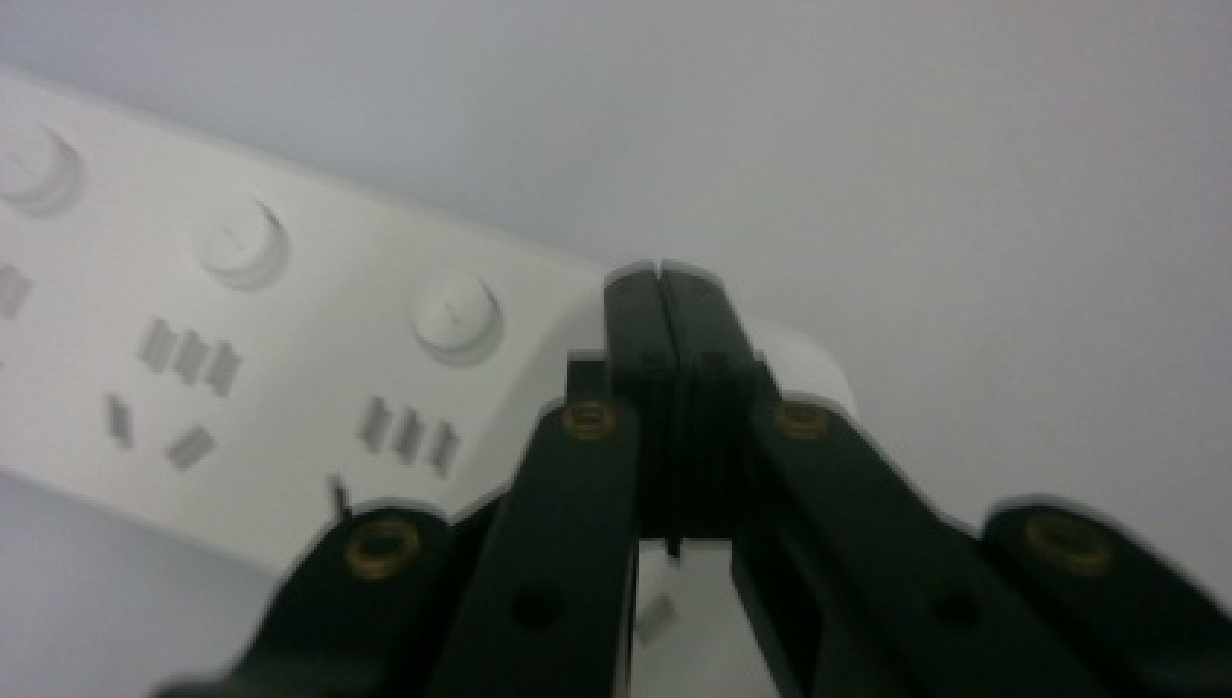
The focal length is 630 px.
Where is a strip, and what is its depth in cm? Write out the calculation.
Position in the image: (262, 335)
Edge pixels: (190, 539), (313, 172)
Size in pixels = sqrt((313 - 190)^2 + (539 - 172)^2) = 387 px
Actual size: about 6.8 cm
Depth = focal length * actual size / size in pixels = 630 * 6.8 / 387 = 11.1 cm
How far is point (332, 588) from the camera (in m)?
0.056
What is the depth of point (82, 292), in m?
0.113
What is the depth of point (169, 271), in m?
0.114
